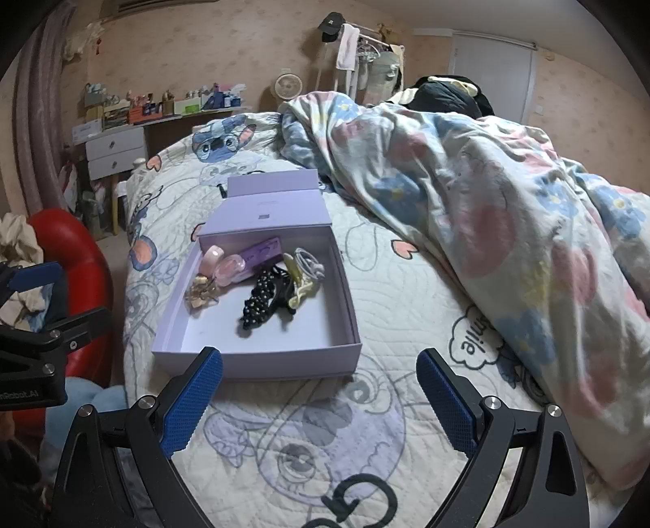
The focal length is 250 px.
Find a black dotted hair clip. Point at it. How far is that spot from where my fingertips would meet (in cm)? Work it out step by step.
Where the fingertips would meet: at (322, 346), depth ≈ 12.9 cm
Black dotted hair clip: at (271, 292), depth ≈ 33.5 cm
Forward = object depth - fingertip depth = 33.5 - 12.9 = 20.6 cm
Right of the fingertips ≈ -6.7 cm
Down from the fingertips ≈ -1.7 cm
Distance = √(forward² + right² + down²) = √(20.6² + (-6.7)² + (-1.7)²) = 21.7 cm
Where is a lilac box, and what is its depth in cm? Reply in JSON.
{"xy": [280, 213], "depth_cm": 42.6}
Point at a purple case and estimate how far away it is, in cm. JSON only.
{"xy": [267, 252], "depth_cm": 36.5}
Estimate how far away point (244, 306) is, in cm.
30.6
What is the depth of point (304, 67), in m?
1.55
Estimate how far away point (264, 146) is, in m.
0.81
